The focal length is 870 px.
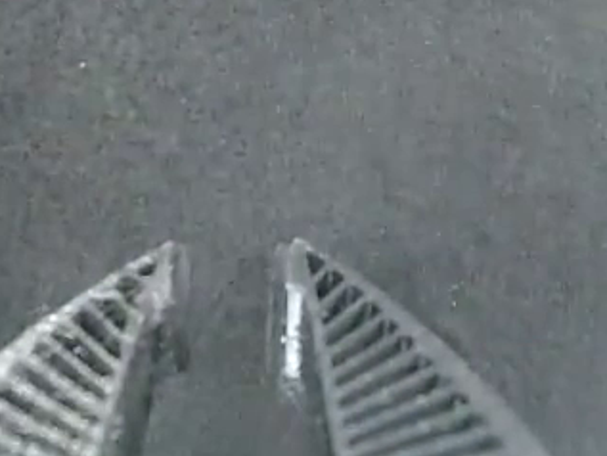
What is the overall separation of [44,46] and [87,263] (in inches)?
1.74

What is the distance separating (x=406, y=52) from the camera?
0.656 feet

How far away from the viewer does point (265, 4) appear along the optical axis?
0.617ft

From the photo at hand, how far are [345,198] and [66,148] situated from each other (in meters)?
0.059

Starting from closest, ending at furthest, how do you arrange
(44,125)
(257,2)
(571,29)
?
(44,125), (257,2), (571,29)

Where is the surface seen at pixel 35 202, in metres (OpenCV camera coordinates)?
(-0.050, -0.005, 0.161)

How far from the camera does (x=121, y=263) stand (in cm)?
16.5

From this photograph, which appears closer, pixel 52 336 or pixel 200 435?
pixel 52 336

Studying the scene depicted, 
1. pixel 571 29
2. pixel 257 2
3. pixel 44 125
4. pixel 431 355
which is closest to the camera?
pixel 431 355

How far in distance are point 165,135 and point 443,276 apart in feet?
0.221

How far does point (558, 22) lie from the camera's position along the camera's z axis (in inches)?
8.59

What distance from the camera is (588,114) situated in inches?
8.49

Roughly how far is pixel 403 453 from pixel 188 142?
97 mm

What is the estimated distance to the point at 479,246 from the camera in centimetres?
19.7

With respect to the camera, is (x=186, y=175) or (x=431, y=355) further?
(x=186, y=175)

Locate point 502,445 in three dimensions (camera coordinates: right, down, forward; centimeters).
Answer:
(2.0, 2.2, 9.4)

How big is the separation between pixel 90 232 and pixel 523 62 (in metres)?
0.113

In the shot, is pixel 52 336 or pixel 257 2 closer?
pixel 52 336

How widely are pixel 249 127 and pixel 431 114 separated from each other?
0.146 ft

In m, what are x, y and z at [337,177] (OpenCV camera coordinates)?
(0.007, -0.011, 0.187)

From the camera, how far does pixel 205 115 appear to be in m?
0.178

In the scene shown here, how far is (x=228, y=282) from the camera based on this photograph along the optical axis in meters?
0.172

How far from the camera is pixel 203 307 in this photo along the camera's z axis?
0.169 metres
